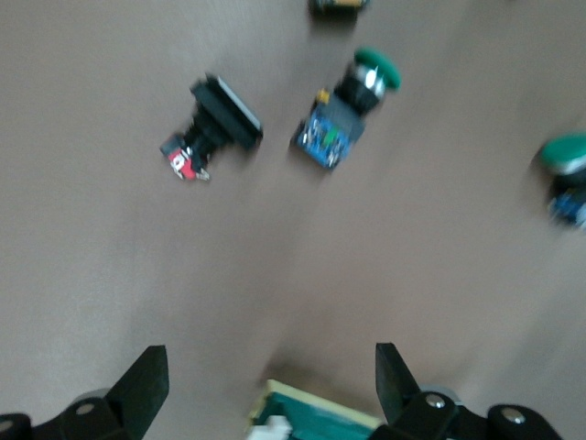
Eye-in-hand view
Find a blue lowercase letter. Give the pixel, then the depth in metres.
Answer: I can't tell, because I don't see any blue lowercase letter.
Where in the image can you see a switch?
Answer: column 317, row 425
